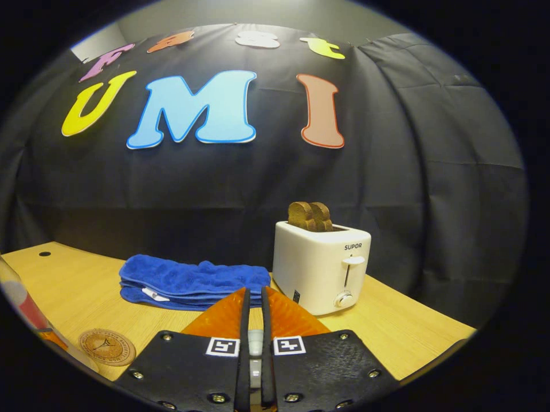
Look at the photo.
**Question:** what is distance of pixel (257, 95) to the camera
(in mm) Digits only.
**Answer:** 448

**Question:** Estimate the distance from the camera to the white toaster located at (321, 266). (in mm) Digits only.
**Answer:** 247

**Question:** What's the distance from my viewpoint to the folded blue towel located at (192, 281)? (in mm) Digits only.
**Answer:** 301

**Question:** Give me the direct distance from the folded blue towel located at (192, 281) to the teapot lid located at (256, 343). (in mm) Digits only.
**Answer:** 299

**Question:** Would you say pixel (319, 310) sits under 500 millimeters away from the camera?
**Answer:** Yes

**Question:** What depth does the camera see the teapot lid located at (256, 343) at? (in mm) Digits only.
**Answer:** 62

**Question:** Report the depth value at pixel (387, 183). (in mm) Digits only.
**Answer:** 501

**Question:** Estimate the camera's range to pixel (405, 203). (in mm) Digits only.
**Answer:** 459

